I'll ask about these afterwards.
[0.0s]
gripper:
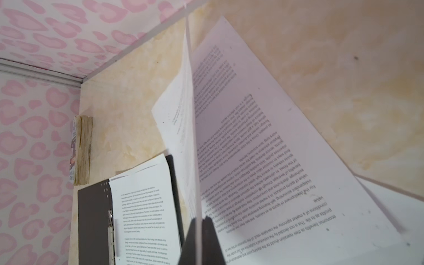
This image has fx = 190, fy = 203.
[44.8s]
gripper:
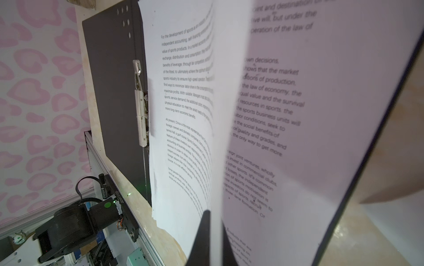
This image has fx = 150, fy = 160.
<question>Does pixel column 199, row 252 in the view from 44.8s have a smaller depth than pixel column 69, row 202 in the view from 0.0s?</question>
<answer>Yes.</answer>
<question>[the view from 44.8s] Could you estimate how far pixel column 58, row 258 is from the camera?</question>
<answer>30cm.</answer>
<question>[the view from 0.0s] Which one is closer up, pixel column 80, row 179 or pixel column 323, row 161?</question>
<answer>Pixel column 323, row 161.</answer>
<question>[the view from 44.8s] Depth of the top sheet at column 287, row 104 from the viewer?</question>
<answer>9cm.</answer>
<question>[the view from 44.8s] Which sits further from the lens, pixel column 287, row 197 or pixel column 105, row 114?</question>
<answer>Pixel column 105, row 114.</answer>
